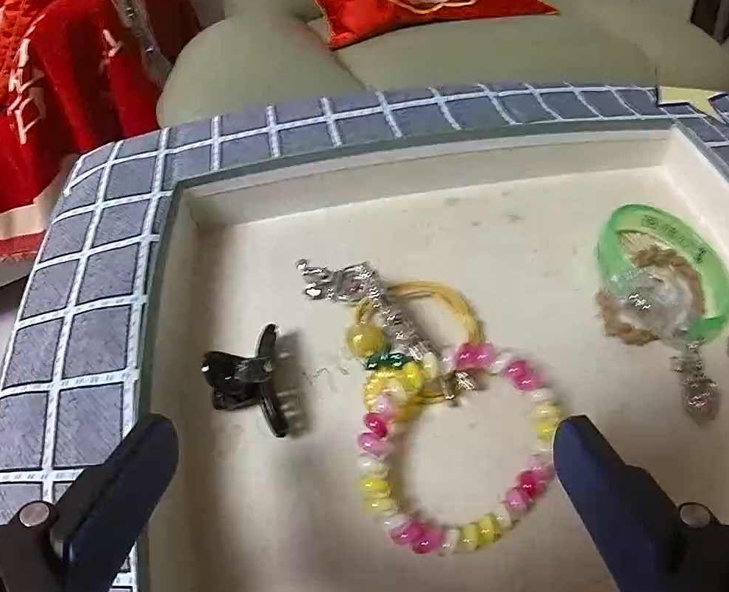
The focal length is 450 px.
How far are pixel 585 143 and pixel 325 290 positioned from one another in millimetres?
164

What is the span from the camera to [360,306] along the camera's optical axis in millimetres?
175

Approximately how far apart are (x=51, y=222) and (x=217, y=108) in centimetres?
26.6

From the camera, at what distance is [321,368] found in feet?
0.556

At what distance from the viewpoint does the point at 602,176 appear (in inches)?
9.17

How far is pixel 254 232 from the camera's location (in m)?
0.219

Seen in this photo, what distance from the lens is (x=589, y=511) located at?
83 millimetres

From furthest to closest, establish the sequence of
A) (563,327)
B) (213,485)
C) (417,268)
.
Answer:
(417,268) → (563,327) → (213,485)

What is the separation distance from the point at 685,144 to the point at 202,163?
30.3cm

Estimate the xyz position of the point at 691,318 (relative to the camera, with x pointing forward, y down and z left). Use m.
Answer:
(0.154, 0.010, -0.137)

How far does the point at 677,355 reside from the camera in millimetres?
159

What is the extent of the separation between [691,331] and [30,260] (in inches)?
36.72

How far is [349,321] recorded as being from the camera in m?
0.182

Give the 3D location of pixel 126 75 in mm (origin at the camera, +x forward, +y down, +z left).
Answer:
(559, -331, 359)

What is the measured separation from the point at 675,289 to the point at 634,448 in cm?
7.7

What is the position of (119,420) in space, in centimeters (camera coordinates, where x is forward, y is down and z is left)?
(16.0, 5.1, 9.9)

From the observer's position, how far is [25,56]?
46.3cm

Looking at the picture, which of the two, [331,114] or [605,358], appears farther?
[331,114]

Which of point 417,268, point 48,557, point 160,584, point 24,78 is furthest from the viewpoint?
point 24,78

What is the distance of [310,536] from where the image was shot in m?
0.131

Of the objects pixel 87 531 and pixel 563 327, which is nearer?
pixel 87 531

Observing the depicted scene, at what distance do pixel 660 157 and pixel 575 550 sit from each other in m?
0.233
